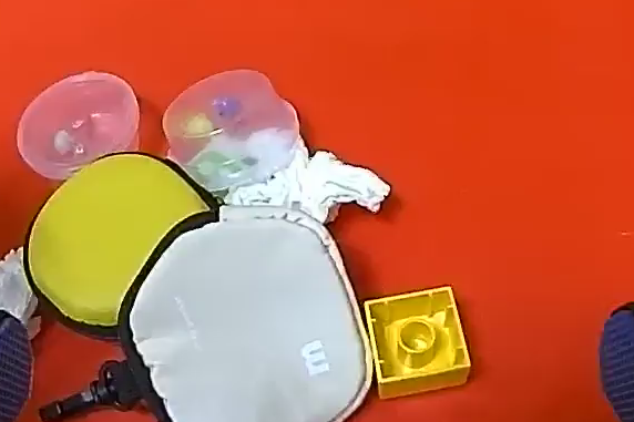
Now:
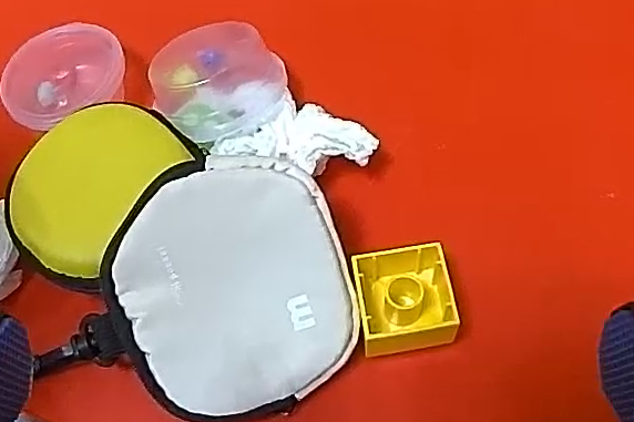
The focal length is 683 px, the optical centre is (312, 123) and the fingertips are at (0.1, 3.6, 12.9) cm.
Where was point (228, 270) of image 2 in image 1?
[244, 318]
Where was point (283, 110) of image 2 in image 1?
[296, 157]
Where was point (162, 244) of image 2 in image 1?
[178, 293]
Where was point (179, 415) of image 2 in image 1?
out of view
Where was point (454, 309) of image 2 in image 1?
[466, 352]
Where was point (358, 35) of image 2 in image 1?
[371, 80]
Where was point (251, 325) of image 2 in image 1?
[266, 370]
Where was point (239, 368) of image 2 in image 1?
[256, 412]
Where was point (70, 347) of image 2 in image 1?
[90, 392]
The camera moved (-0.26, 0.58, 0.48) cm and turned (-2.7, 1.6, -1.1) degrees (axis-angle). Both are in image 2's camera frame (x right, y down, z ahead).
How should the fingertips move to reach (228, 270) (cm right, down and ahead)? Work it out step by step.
In image 1: (244, 318)
Lens distortion: too large to triangulate
Depth by eye ≈ 21.6 cm
Right of the camera = (x - centre x) * depth / focal length = (228 - 312) * 21.6 / 683 = -2.7 cm
Down from the camera = (y - centre y) * depth / focal length = (270 - 123) * 21.6 / 683 = 4.6 cm
Offset = (right, down, depth) - fingertips = (-2.7, 4.6, 21.6) - (0.1, 3.6, 12.9) = (-2.8, 1.0, 8.7) cm
Between the fingers? no
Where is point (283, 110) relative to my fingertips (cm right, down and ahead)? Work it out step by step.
In image 1: (296, 157)
Lens distortion: small
With the camera's turn undone = (296, 157) rotated by (2.7, -1.6, 1.1) degrees = (277, 124)
Parallax in y = 124 - 110 = 14 px
Pixels from centre = 124 - 123 = 1 px
Depth = (focal length * move down - pixels from centre * move ahead) / parallax = (683 * 0.58 - 1 * 0.48) / 14 = (396.14 - 0.48) / 14 = 395.66 / 14 = 28.3 cm
Right of the camera = (x - centre x) * depth / focal length = (283 - 312) * 28.3 / 683 = -1.2 cm
Down from the camera = (y - centre y) * depth / focal length = (110 - 123) * 28.3 / 683 = -0.5 cm
Offset = (right, down, depth) - fingertips = (-1.2, -0.5, 28.3) - (0.1, 3.6, 12.9) = (-1.3, -4.1, 15.4) cm
Between the fingers? no
